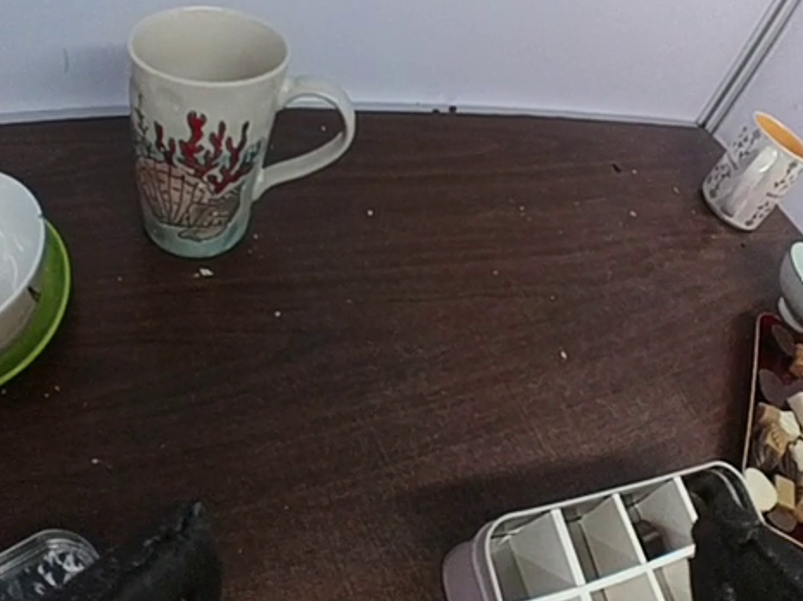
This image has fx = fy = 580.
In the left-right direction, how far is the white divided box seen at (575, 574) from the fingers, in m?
right 0.057 m
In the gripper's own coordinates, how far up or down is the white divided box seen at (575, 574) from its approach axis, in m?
down 0.156 m
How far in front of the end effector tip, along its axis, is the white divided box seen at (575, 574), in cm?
9.1 cm
